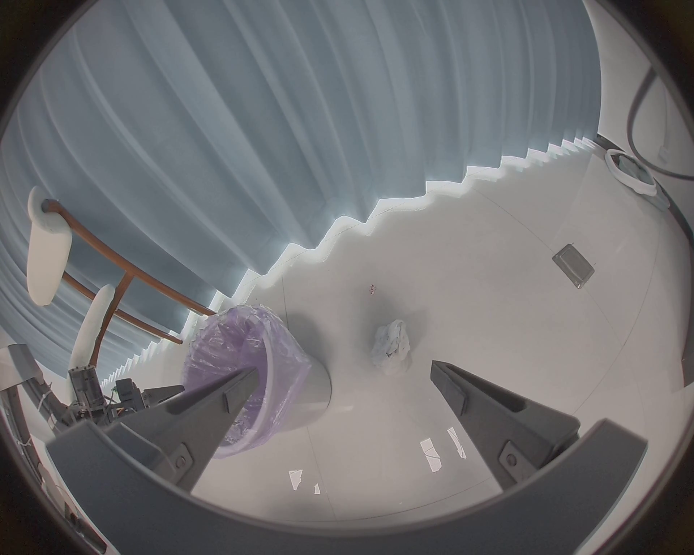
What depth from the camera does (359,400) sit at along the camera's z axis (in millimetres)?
362

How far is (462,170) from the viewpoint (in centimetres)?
57.7

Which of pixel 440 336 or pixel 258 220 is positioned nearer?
pixel 440 336

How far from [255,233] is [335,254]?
0.278 meters

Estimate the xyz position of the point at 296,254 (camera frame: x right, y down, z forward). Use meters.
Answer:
(-0.196, -0.092, 0.716)

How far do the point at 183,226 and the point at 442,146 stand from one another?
2.920 ft

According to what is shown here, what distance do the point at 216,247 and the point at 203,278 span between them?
118 millimetres

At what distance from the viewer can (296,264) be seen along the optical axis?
686 mm

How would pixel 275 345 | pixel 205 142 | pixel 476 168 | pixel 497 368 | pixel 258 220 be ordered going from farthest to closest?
pixel 476 168 → pixel 258 220 → pixel 205 142 → pixel 497 368 → pixel 275 345

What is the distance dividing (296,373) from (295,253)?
56.2 centimetres

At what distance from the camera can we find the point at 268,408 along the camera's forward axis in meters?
0.182

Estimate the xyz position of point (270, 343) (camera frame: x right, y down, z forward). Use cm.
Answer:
(-9.7, 8.3, 22.0)

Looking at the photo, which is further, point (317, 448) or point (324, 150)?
point (324, 150)

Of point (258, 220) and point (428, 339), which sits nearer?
point (428, 339)

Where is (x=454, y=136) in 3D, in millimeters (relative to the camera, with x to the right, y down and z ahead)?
(367, -476, 483)

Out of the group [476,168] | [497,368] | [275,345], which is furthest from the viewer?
[476,168]

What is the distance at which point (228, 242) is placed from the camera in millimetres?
515

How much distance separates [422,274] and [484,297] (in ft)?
0.563

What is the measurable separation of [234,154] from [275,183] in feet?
0.465

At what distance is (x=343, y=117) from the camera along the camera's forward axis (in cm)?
39.1

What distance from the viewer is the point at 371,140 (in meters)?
0.484

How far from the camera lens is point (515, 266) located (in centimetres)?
39.6

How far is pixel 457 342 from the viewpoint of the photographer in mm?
361
